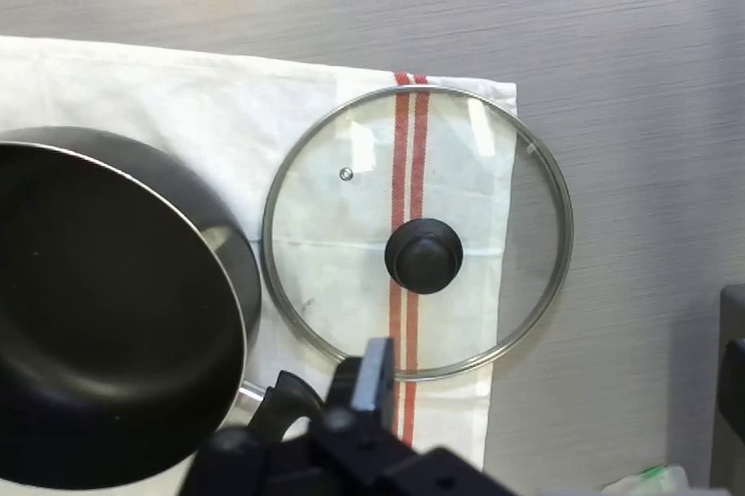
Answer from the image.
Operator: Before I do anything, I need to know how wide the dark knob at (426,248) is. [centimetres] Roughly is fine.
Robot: roughly 6 centimetres
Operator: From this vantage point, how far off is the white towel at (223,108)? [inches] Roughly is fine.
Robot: The white towel at (223,108) sits about 17 inches away.
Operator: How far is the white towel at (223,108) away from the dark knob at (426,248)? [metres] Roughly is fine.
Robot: Best guess: 0.18 metres.
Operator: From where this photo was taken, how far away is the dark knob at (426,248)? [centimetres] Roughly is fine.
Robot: About 43 centimetres from the camera.
